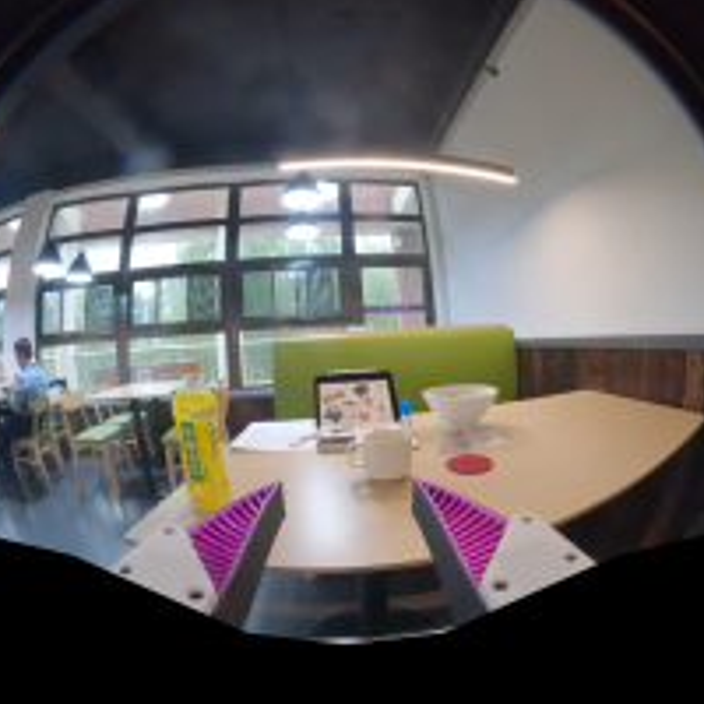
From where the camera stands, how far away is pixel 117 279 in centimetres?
266.9

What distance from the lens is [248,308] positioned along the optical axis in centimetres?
324.7

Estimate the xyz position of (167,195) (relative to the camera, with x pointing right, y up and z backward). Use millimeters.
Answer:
(-2229, 1940, -2865)

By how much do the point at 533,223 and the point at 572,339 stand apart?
951mm

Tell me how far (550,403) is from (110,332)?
3.847 meters

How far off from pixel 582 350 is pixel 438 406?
887mm

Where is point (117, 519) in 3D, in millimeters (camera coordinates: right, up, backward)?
(-1617, -1135, -1385)

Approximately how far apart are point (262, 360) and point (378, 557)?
10.484 ft

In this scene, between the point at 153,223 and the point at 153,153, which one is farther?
the point at 153,223

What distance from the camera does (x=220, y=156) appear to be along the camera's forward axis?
9.385 ft

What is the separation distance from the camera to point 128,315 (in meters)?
2.753

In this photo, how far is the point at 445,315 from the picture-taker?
11.397 ft

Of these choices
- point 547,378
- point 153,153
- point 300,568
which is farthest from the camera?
point 153,153

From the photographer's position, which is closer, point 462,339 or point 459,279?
point 462,339

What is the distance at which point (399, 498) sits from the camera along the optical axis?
429 millimetres

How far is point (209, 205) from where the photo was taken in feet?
10.066

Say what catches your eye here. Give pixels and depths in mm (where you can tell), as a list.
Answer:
- white cup (385, 455): 489 mm
- green sofa (403, 360): 1566 mm
- wooden table (515, 473): 450 mm
- white bowl (462, 410): 718 mm
- seated person (29, 378)
- yellow bottle (198, 445): 387 mm

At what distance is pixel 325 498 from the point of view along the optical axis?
44.8 centimetres
